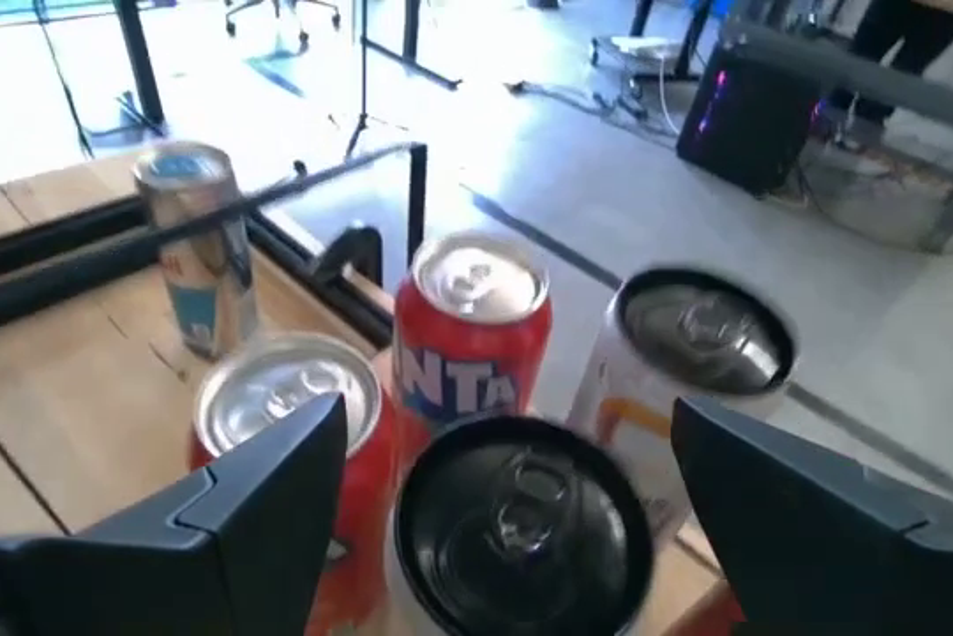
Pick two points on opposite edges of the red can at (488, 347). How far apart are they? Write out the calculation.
Physical size ≈ 6.0 cm
Edge pixels: (394, 347), (544, 347)
Size in pixels = 544 − 394 = 150 px
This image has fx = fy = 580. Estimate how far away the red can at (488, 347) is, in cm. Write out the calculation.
Depth = focal length × physical size / size in pixels = 580 × 6.0 / 150 = 23.2 cm
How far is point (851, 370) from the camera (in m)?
1.766
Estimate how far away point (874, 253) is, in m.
2.291
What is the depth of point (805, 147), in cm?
270.9
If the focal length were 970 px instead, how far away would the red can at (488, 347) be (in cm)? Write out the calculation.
Depth = focal length × physical size / size in pixels = 970 × 6.0 / 150 = 38.8 cm
